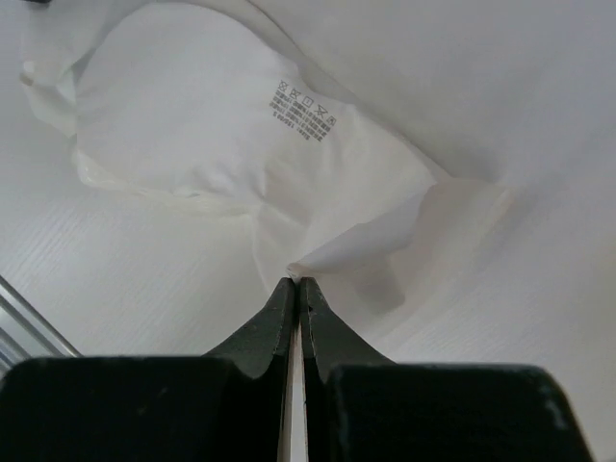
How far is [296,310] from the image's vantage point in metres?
0.114

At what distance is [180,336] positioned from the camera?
1.022 feet

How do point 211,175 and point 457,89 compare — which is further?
point 211,175

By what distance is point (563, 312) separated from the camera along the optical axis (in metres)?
0.243

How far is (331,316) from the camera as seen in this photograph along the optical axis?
0.103 meters

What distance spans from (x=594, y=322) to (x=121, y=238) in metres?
0.342

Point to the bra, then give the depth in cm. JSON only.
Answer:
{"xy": [221, 125], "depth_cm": 24.8}

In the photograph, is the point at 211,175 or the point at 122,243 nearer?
the point at 211,175

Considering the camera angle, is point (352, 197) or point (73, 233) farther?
point (73, 233)

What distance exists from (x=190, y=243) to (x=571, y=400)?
0.293 meters

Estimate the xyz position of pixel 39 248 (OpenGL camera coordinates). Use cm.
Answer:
(-22.9, -1.2, -31.8)

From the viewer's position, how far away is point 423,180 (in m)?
0.232

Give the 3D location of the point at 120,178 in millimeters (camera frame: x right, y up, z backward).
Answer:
(-134, 40, -269)

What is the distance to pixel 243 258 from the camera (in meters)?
0.280

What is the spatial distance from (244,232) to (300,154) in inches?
2.83

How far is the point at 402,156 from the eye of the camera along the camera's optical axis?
0.233m

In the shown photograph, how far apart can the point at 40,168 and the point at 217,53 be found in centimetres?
17.7

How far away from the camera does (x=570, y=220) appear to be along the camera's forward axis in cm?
22.8
